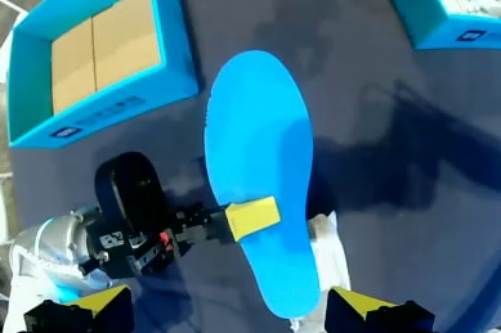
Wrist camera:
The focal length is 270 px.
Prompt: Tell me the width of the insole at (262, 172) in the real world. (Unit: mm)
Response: Somewhere near 80 millimeters.

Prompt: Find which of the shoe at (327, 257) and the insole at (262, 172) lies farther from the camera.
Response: My answer is the shoe.

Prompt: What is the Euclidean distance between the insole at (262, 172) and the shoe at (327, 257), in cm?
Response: It comes to 23 centimeters.

